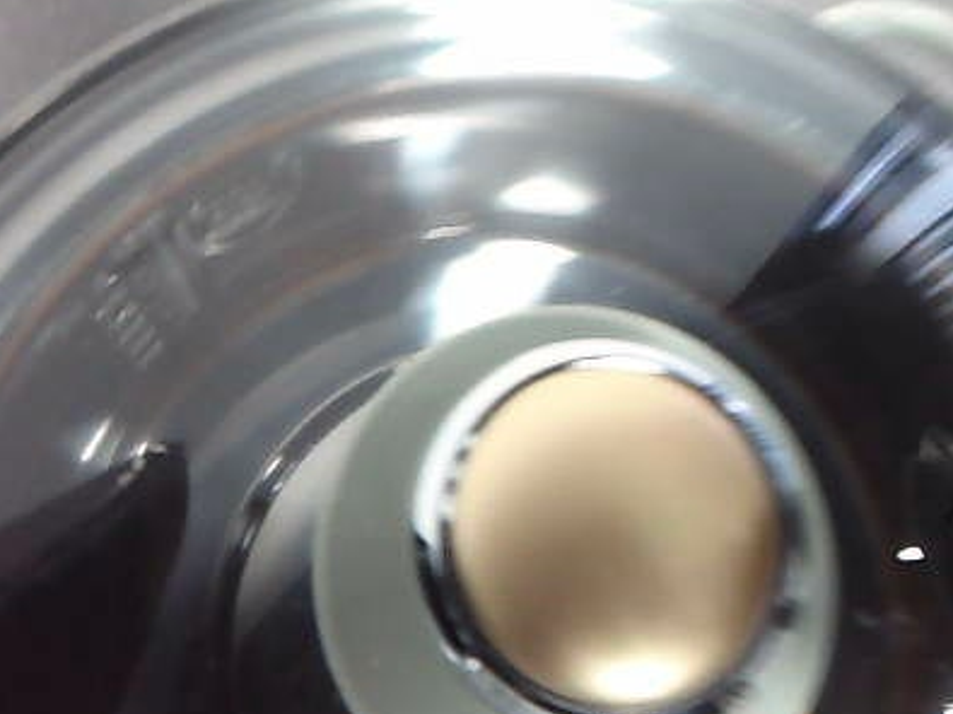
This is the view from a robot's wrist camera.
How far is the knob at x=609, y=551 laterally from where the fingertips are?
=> right: 0.7cm
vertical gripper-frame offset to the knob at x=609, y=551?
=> down: 0.8cm
